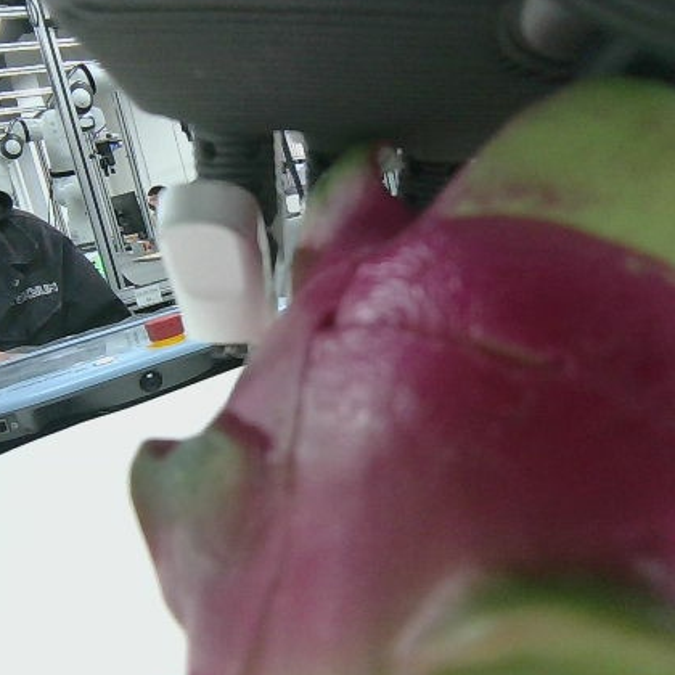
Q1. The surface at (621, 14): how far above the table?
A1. Approx. 12.8 cm.

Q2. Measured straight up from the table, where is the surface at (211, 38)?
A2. Approx. 13.7 cm.

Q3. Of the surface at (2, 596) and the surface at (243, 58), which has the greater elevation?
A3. The surface at (243, 58).

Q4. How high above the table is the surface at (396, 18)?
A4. Approx. 13.4 cm.

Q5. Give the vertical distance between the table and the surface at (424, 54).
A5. Approx. 13.0 cm.

